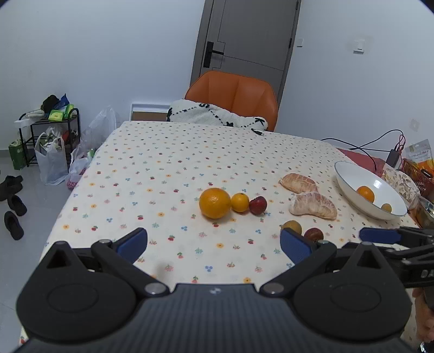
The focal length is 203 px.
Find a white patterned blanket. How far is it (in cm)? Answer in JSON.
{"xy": [214, 117], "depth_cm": 90.7}
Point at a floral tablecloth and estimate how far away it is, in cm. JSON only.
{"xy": [168, 163], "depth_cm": 34.5}
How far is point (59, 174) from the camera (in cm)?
129.3
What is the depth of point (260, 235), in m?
0.235
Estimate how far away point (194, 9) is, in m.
1.217
